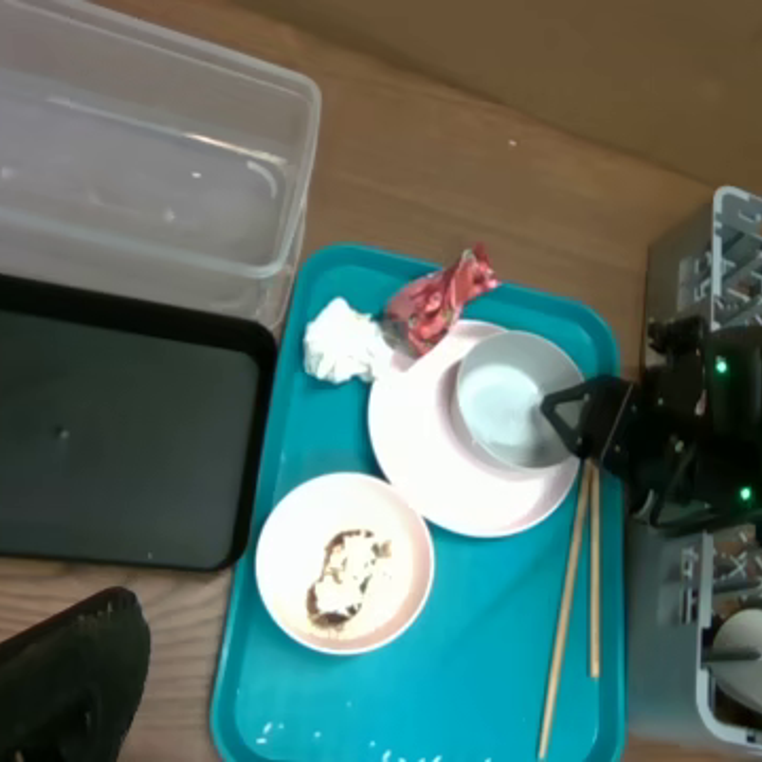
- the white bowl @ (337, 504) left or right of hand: Left.
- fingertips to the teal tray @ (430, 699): 0.03 meters left, 0.35 meters down, 0.27 meters forward.
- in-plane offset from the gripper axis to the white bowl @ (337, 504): 0.10 meters left, 0.22 meters down.
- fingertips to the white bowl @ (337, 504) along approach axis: 0.33 meters.
